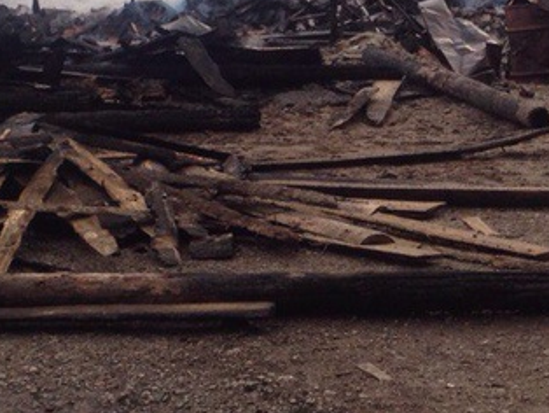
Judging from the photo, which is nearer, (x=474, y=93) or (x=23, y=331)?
(x=23, y=331)

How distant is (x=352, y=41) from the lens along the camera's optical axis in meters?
14.8

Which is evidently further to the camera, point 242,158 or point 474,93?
point 474,93

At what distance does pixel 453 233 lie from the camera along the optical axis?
6.44 meters

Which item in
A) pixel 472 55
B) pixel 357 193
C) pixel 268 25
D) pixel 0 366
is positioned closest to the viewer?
pixel 0 366

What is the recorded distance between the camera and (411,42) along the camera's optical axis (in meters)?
15.0

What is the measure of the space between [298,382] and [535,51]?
30.9ft

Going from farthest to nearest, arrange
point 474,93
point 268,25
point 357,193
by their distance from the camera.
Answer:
point 268,25 > point 474,93 > point 357,193

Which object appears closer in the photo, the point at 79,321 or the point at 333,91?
the point at 79,321

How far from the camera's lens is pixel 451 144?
10056 mm

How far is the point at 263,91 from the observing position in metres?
12.3

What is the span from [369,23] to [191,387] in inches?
487

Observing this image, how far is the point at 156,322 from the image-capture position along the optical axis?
217 inches

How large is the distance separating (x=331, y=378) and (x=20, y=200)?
261cm

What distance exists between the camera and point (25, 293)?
5.73m

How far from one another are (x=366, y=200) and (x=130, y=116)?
328 centimetres

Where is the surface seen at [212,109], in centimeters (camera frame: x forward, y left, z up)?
(1080, 51, 81)

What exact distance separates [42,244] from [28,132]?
194cm

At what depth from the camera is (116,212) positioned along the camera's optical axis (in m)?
6.89

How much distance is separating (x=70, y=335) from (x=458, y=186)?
3.10 metres

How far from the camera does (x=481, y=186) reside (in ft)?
26.3

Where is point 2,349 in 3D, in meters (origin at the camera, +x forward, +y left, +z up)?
(5.47, 1.10, -0.58)

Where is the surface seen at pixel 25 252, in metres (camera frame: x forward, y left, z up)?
(6.58, 1.23, -0.22)
